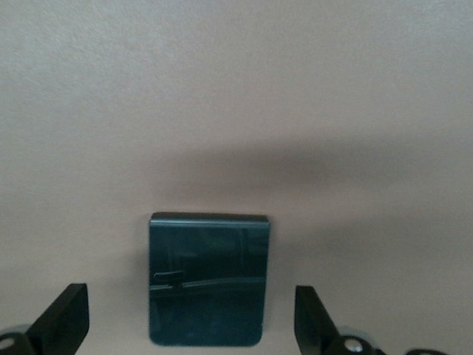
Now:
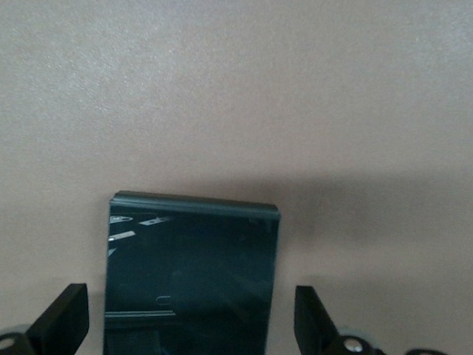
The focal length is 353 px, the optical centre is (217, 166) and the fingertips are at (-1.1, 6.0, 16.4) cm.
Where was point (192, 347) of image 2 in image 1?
[211, 314]
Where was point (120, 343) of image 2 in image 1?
[162, 309]
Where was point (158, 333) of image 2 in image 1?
[187, 304]
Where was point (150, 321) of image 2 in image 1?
[181, 296]
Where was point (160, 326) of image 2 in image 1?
[187, 296]
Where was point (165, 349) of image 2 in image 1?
[192, 315]
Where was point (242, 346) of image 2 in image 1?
[246, 313]
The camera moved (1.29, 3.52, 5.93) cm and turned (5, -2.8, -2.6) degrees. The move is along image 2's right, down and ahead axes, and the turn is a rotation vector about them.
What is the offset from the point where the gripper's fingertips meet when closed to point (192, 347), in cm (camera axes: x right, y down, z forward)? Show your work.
Same point in image 1: (211, 314)
Lens distortion: small
With the camera's turn undone = (211, 314) rotated by (-5, 2.8, 2.6) degrees = (221, 352)
Disparity in x = 221 − 192 = 29 px
Pixels from centre = 221 − 217 = 4 px
Depth = (focal length × move right − pixels from centre × move ahead) / disparity = (353 × 1.29 − 4 × 5.93) / 29 = (455.37 − 23.72) / 29 = 431.65 / 29 = 14.9 cm
Right of the camera = (x − centre x) × depth / focal length = (192 − 217) × 14.9 / 353 = -1.1 cm
Down from the camera = (y − centre y) × depth / focal length = (347 − 166) × 14.9 / 353 = 7.6 cm
Offset = (right, down, depth) − fingertips = (-1.1, 7.6, 14.9) − (-1.1, 6.0, 16.4) = (0.0, 1.6, -1.5) cm
Between the fingers? maybe
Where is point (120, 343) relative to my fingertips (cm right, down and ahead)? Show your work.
Same point in image 1: (162, 309)
Lens distortion: small
With the camera's turn undone = (162, 309) rotated by (-5, 2.8, 2.6) degrees = (170, 343)
Disparity in x = 170 − 120 = 50 px
Pixels from centre = 170 − 217 = -47 px
Depth = (focal length × move right − pixels from centre × move ahead) / disparity = (353 × 1.29 − (-47) × 5.93) / 50 = (455.37 − (-278.71)) / 50 = 734.08 / 50 = 14.7 cm
Right of the camera = (x − centre x) × depth / focal length = (120 − 217) × 14.7 / 353 = -4.0 cm
Down from the camera = (y − centre y) × depth / focal length = (343 − 166) × 14.7 / 353 = 7.4 cm
Offset = (right, down, depth) − fingertips = (-4.0, 7.4, 14.7) − (-1.1, 6.0, 16.4) = (-2.9, 1.4, -1.7) cm
Between the fingers? maybe
